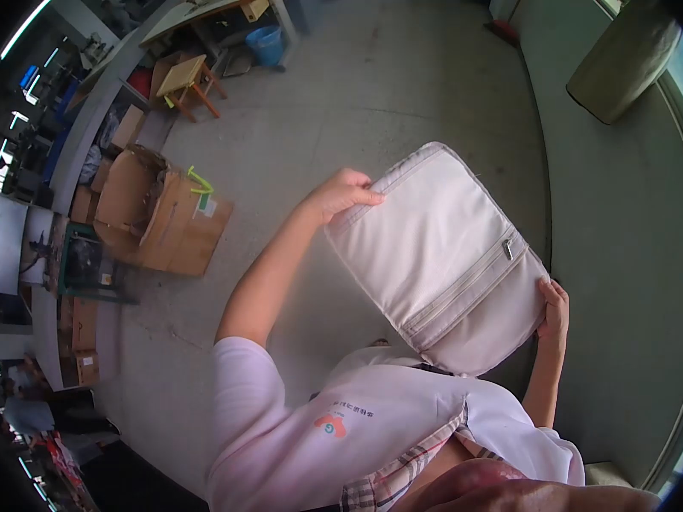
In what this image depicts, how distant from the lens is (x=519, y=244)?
1.250 ft

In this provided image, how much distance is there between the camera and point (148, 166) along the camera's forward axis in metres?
1.24

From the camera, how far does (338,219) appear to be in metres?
0.37

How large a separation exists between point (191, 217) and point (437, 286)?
3.929ft

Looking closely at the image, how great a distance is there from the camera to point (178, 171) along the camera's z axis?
0.98 metres

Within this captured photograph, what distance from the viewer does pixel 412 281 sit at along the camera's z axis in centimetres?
39.0

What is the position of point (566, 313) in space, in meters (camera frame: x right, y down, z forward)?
(0.365, 0.095, 0.302)

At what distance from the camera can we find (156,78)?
5.009ft

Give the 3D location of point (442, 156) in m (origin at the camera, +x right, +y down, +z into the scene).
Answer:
(0.174, -0.171, 0.404)

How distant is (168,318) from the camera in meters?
1.51

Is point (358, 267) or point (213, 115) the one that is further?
point (213, 115)

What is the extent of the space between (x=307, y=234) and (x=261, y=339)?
153 millimetres

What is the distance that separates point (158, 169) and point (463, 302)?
66.52 inches

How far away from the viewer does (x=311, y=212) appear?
0.33m

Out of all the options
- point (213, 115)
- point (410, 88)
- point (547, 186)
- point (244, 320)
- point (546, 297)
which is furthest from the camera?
point (213, 115)

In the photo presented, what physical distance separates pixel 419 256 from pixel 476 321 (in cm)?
14.4

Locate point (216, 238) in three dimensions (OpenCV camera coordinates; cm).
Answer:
(-74.3, -10.3, 143.1)

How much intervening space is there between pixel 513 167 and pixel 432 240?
1.35 m

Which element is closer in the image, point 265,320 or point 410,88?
point 265,320

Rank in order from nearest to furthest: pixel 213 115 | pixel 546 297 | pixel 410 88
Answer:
pixel 546 297 < pixel 410 88 < pixel 213 115

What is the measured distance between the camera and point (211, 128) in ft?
5.59

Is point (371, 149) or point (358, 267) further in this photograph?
point (371, 149)

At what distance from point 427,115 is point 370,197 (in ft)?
4.50
